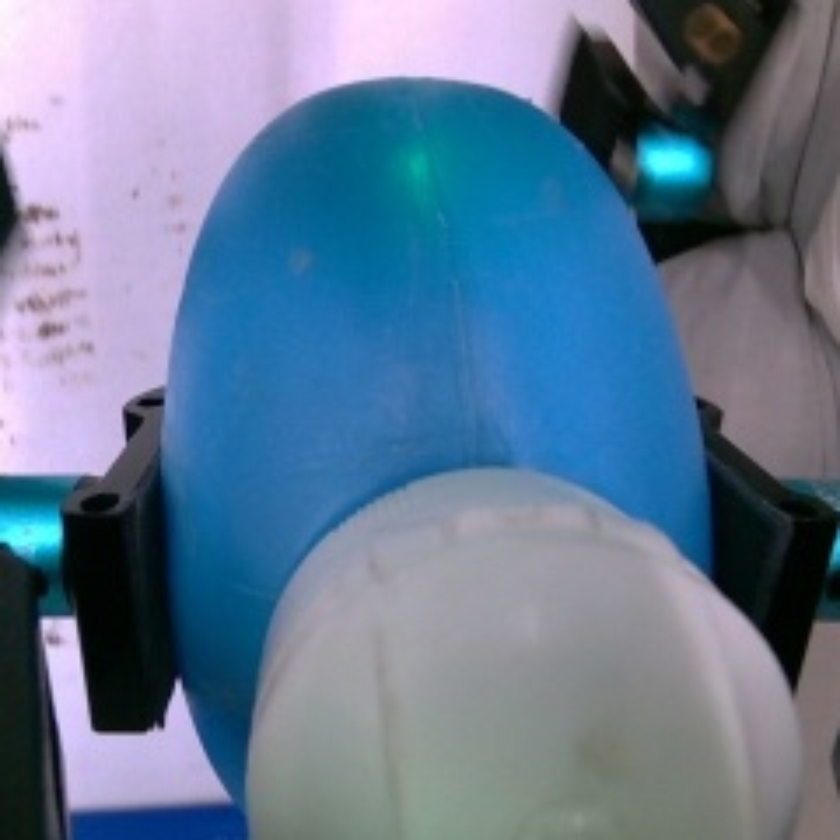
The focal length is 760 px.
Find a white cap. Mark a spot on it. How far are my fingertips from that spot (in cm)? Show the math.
Where the fingertips would meet: at (415, 463), depth ≈ 11.2 cm
White cap: at (523, 691), depth ≈ 5.3 cm
Forward = object depth - fingertip depth = 5.3 - 11.2 = -5.9 cm
Right of the fingertips ≈ 0.2 cm
Down from the fingertips ≈ 1.2 cm
Distance = sqrt(forward^2 + right^2 + down^2) = sqrt((-5.9)^2 + 0.2^2 + 1.2^2) = 6.0 cm
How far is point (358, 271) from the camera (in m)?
0.08
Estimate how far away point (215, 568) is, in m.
0.08
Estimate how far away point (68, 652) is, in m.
0.32
